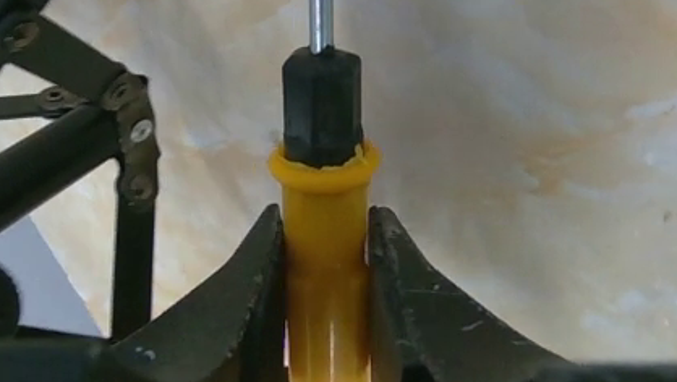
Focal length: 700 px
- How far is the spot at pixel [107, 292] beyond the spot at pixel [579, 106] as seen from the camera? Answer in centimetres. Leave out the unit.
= 16.6
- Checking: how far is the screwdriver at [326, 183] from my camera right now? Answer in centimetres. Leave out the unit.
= 11.2
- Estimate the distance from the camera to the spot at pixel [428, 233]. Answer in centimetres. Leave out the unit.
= 15.2
